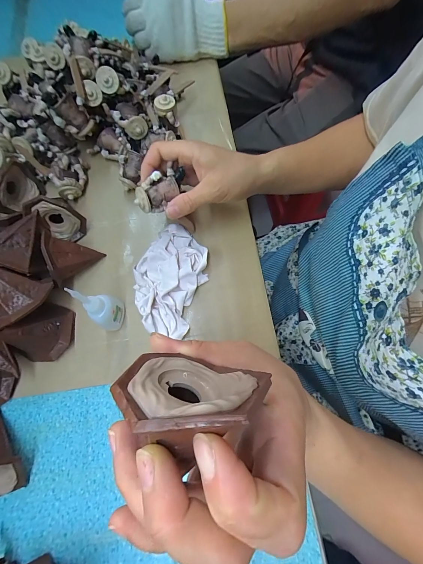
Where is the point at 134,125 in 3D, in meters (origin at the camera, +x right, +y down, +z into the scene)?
(-0.098, -0.199, 0.335)

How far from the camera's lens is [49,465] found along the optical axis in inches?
10.33

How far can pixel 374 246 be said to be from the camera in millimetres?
220

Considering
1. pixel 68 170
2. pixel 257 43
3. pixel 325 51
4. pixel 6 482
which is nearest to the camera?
pixel 6 482

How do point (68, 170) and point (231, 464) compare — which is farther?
point (68, 170)

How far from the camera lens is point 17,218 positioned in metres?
0.30

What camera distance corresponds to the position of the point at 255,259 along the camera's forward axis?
1.072ft

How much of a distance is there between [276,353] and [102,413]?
0.638 ft

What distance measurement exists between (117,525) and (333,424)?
0.14 meters

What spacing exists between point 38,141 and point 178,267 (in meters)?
0.26

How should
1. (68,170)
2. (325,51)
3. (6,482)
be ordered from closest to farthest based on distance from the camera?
(6,482) < (68,170) < (325,51)

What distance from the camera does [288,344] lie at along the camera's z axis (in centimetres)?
39.4

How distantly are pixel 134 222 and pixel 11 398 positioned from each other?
23.8cm

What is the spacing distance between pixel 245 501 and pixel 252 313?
233 mm

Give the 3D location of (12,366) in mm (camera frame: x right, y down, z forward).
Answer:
(-198, 84, 262)

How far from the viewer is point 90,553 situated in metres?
0.24

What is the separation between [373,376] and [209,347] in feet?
0.42

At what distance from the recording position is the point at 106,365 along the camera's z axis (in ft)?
0.96

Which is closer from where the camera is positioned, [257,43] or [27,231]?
[27,231]

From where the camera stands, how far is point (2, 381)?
0.896ft

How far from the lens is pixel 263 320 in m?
0.31

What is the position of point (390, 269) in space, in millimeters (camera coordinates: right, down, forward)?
(142, -10, 210)
